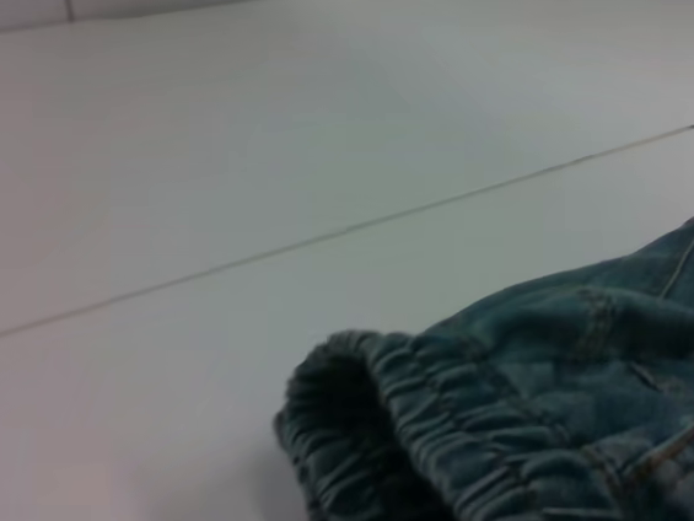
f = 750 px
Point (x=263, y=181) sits 483 mm from the camera.
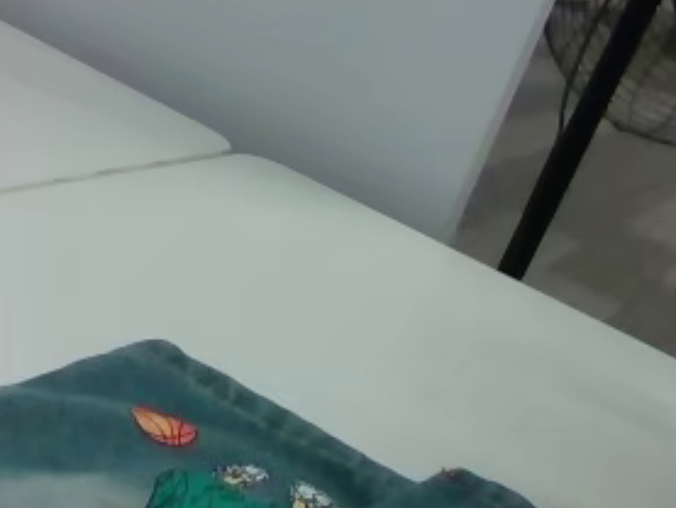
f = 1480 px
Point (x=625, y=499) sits 665 mm from the camera.
